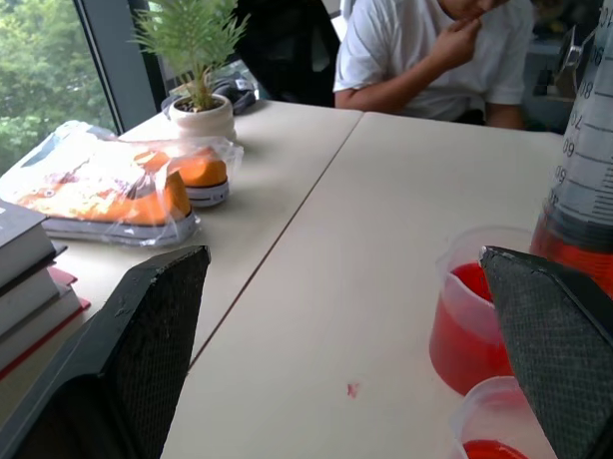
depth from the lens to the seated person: 0.897 m
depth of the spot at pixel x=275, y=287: 0.385 m
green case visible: False
